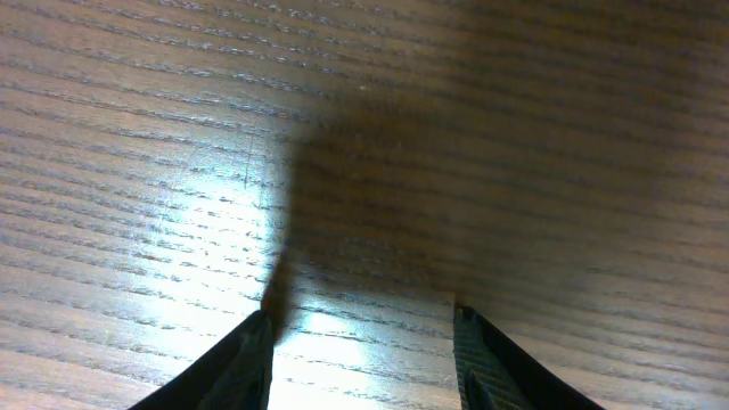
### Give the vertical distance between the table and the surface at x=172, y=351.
0.0 in

